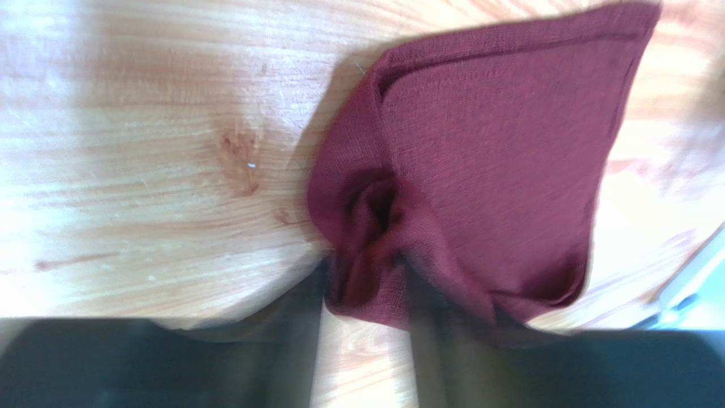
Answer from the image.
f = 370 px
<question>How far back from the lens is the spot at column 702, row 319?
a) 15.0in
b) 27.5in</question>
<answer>b)</answer>
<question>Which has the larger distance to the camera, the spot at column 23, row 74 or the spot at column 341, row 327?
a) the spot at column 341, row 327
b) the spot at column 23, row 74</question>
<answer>a)</answer>
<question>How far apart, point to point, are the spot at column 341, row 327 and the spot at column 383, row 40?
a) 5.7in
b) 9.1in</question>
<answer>a)</answer>
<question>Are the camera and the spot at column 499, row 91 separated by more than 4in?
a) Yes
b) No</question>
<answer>a)</answer>
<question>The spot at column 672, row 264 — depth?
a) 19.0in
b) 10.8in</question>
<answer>a)</answer>
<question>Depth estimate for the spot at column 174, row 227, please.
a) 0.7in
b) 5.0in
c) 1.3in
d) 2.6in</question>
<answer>b)</answer>
